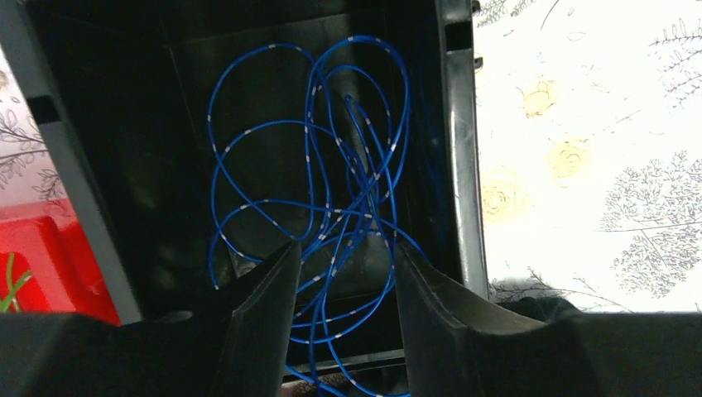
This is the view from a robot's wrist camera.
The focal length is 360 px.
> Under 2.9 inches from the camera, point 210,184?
No.
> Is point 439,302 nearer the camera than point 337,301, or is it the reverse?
Point 439,302 is nearer.
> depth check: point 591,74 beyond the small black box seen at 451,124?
Yes.
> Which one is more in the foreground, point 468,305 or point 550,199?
point 468,305
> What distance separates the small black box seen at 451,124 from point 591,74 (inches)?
About 4.9 inches apart.
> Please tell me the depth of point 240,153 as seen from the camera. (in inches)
I'd estimate 6.9 inches.
